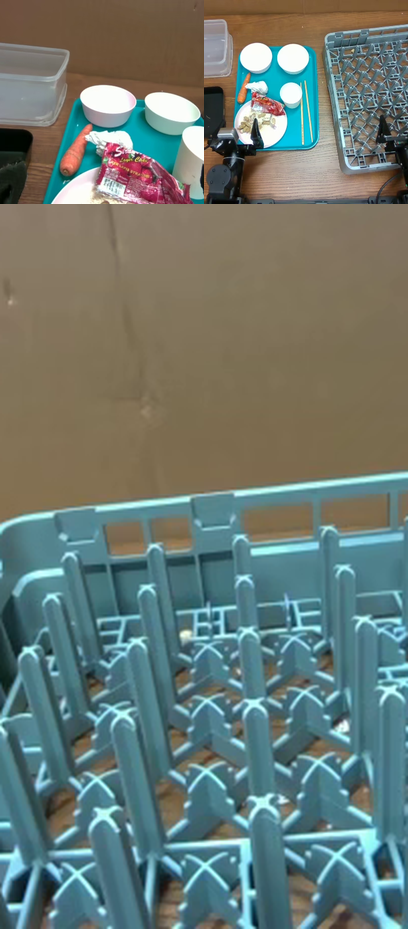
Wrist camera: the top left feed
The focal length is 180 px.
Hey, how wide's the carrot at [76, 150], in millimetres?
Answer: 24
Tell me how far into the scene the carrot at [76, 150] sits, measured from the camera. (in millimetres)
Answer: 281
